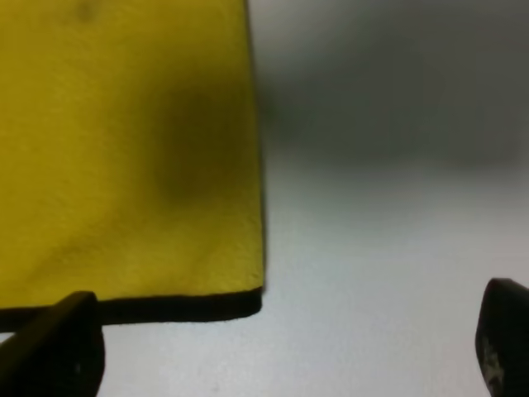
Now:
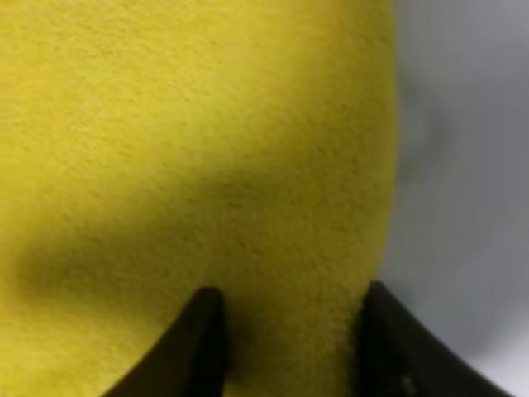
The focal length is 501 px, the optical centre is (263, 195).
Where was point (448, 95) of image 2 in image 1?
[315, 60]
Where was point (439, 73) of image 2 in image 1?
[307, 46]
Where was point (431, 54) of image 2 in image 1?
[301, 34]
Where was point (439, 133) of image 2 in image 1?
[312, 85]
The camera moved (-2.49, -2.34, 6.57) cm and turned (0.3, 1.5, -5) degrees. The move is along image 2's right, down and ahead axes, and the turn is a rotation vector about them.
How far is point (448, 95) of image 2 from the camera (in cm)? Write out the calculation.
Same point in image 1: (315, 60)
Lens distortion: small
Corrected for the turn = (315, 60) rotated by (-0.3, -1.5, 5) degrees = (313, 68)
Parallax in x = 313 − 448 = -135 px
Pixels from centre = 313 − 263 = 50 px
Depth = (focal length × move right − pixels from centre × move ahead) / parallax = (501 × (-2.49) − 50 × 6.57) / (-135) = (-1247.49 − 328.5) / (-135) = -1575.99 / (-135) = 11.7 cm
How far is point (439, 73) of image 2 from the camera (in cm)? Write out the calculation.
Same point in image 1: (307, 46)
Lens distortion: small
Corrected for the turn = (307, 46) rotated by (-0.3, -1.5, 5) degrees = (306, 53)
Parallax in x = 306 − 439 = -133 px
Pixels from centre = 306 − 263 = 43 px
Depth = (focal length × move right − pixels from centre × move ahead) / parallax = (501 × (-2.49) − 43 × 6.57) / (-133) = (-1247.49 − 282.51) / (-133) = -1530 / (-133) = 11.5 cm
